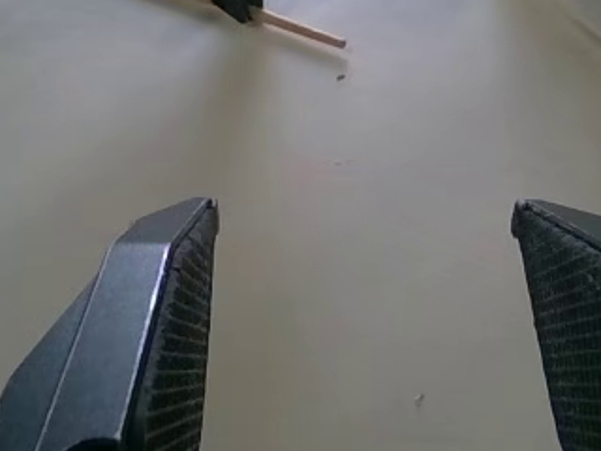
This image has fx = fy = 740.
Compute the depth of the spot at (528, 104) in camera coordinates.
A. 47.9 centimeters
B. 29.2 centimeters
B. 29.2 centimeters
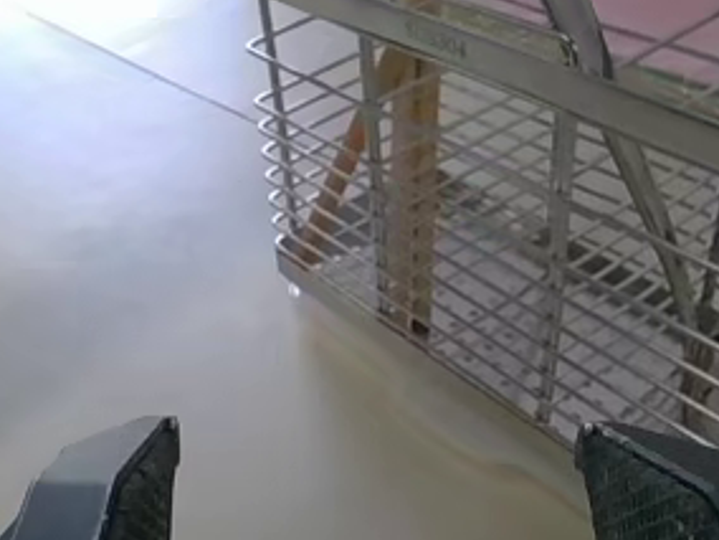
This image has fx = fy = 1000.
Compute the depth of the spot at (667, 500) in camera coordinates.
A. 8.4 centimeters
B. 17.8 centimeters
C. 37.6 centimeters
A. 8.4 centimeters
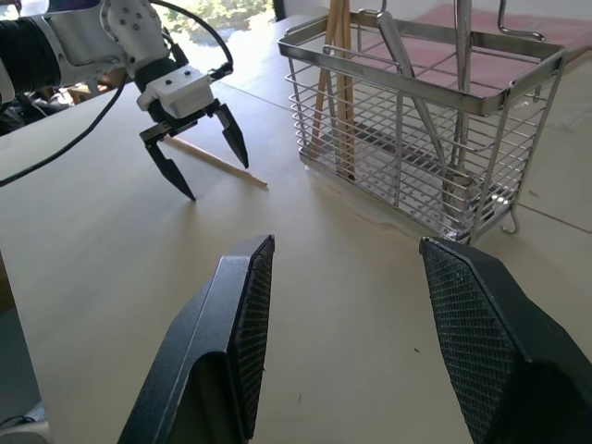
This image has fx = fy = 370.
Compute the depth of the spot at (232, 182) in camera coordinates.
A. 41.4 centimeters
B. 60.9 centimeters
A. 41.4 centimeters
